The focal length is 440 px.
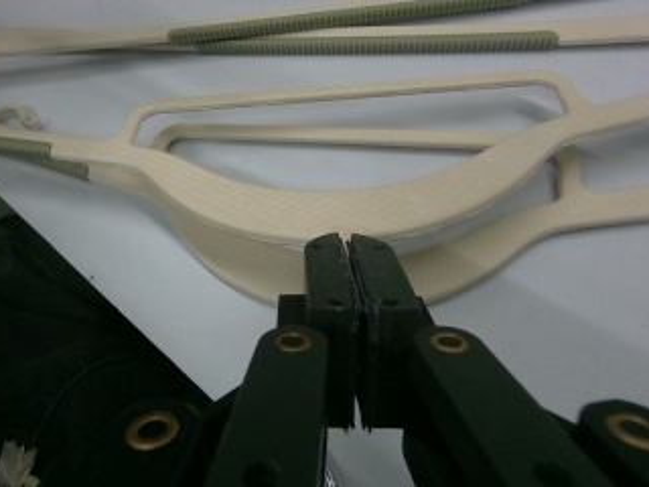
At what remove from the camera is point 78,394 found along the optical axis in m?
0.213

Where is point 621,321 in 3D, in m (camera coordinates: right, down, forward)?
(0.082, 0.022, 0.124)

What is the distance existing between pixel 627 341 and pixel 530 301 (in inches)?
1.01

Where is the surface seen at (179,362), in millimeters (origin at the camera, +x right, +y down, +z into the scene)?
(-42, 34, 125)

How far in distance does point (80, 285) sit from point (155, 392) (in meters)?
0.084

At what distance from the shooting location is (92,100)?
0.634 ft

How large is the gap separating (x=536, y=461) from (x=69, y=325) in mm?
248

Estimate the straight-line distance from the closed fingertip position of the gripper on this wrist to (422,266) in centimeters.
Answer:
2.4

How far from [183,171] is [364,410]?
0.272 ft

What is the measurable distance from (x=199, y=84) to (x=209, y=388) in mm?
131

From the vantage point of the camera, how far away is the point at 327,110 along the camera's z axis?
172 mm

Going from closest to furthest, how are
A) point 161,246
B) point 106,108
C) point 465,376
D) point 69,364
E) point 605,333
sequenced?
point 465,376 → point 605,333 → point 161,246 → point 106,108 → point 69,364

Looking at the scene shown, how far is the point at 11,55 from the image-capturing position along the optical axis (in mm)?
210

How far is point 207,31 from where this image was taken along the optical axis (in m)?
0.191

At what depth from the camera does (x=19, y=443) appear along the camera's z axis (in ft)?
0.678

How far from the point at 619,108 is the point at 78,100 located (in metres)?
0.208

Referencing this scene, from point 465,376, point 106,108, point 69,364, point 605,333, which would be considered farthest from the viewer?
point 69,364

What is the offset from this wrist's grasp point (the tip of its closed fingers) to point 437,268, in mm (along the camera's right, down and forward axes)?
(26, 0, 8)

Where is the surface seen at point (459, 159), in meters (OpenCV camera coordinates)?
(0.047, -0.029, 0.155)

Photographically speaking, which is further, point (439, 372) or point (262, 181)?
point (262, 181)

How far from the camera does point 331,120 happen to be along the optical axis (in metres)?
0.170

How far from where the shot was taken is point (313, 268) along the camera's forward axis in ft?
0.285

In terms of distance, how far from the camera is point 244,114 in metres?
0.178

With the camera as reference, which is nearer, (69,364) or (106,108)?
(106,108)

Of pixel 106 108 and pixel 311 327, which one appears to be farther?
pixel 106 108

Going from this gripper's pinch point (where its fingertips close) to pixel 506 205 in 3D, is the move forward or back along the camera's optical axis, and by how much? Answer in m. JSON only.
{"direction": "forward", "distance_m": 0.031}

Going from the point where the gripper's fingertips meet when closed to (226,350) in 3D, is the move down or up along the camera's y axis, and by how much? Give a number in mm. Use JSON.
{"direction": "down", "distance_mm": 24}
